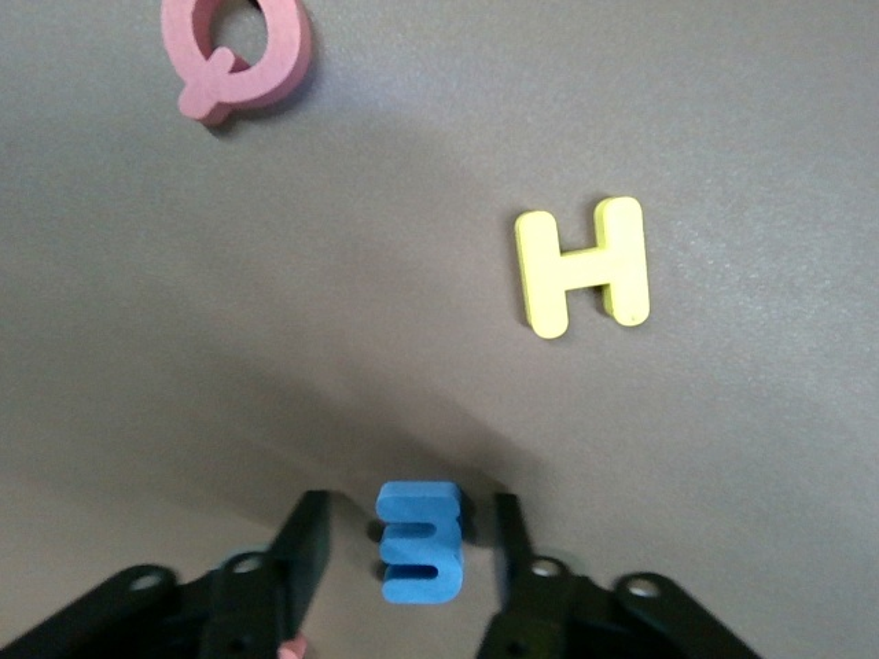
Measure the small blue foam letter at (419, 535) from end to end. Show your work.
Real span ~ 3.7 cm
Endpoints: (419, 481), (419, 604)
Apparent span = 604 - 481 = 123 px
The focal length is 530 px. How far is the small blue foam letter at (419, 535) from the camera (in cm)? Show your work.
Distance from the camera = focal length * real span / apparent span = 530 * 3.7 / 123 = 15.9 cm
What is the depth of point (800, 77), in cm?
12.3
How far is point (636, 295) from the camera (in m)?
0.129
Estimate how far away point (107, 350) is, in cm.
14.9
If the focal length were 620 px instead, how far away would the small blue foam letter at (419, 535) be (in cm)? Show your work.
Distance from the camera = focal length * real span / apparent span = 620 * 3.7 / 123 = 18.7 cm
